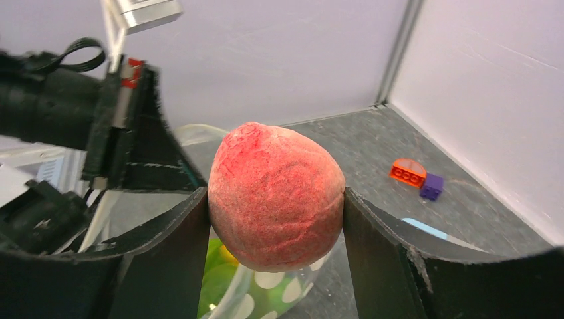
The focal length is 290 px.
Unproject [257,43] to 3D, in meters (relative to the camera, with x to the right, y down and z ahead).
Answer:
(-0.050, -0.252, 0.616)

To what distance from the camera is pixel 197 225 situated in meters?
0.11

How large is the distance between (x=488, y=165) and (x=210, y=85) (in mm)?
623

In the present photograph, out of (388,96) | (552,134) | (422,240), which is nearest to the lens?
(422,240)

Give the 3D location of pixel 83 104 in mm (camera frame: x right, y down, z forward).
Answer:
(-133, -38, 193)

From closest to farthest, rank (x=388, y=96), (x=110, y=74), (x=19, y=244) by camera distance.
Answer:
(x=110, y=74) < (x=19, y=244) < (x=388, y=96)

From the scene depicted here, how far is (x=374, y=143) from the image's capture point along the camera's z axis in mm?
672

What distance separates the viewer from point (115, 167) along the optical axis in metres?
0.21

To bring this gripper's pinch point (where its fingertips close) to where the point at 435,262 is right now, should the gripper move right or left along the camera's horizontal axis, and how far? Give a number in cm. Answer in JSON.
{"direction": "right", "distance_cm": 3.3}

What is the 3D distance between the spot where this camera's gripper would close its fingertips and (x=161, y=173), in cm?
13.7

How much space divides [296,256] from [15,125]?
0.639ft

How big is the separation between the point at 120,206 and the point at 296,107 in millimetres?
477

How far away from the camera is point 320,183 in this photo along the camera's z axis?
0.13 metres

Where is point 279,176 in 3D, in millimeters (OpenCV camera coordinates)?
(0, 7, 123)

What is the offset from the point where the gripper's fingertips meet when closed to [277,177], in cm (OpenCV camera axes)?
(0.0, -1.0, -2.7)

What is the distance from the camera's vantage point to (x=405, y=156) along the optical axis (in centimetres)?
64.4

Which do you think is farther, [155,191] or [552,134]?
[552,134]

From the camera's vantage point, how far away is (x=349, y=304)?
402 mm

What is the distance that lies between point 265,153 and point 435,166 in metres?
0.61

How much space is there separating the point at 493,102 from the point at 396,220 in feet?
2.05

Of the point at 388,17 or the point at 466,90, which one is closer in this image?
the point at 466,90

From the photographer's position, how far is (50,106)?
185 mm

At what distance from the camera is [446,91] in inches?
26.02

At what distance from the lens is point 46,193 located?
32.7 centimetres

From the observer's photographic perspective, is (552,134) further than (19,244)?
Yes

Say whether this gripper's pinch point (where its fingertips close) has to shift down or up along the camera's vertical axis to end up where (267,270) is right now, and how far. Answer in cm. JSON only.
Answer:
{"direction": "down", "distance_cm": 3.2}

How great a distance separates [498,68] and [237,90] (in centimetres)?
53.4
